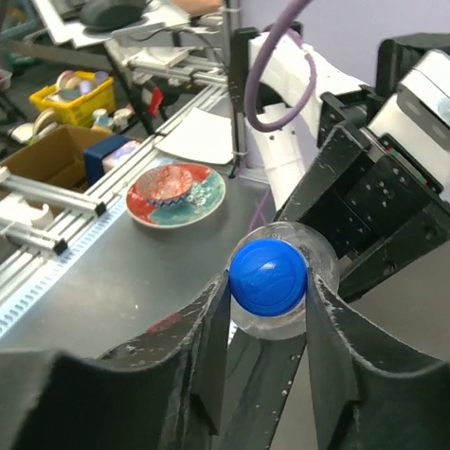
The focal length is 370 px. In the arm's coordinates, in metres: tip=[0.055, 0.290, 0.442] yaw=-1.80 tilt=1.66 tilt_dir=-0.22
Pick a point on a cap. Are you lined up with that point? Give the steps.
Cap: at (267, 275)
Where the gripper would land if lowered straight down: below the image
Offset right in the image ≈ 0.000 m
Offset up in the image ≈ -0.007 m, after correcting for the viewing angle (in raw pixels, the point is above the landing spot)
Image right, in the arm's axes = (cos(yaw), sin(yaw)) = (cos(-1.80), sin(-1.80)) = (-0.227, -0.974)
Image up, in the arm's axes = (-sin(yaw), cos(yaw)) = (0.974, -0.227)
Move = offset right × image right + offset up × image up = 0.000 × (-0.227, -0.974) + (-0.007) × (0.974, -0.227) = (-0.007, 0.002) m
Goal = tip + move = (0.055, 0.290) + (-0.007, 0.002) = (0.048, 0.292) m
Distance to move = √((-0.007)² + 0.002²) = 0.007 m
Lined up (within 0.02 m)? 0.007 < 0.02, so yes
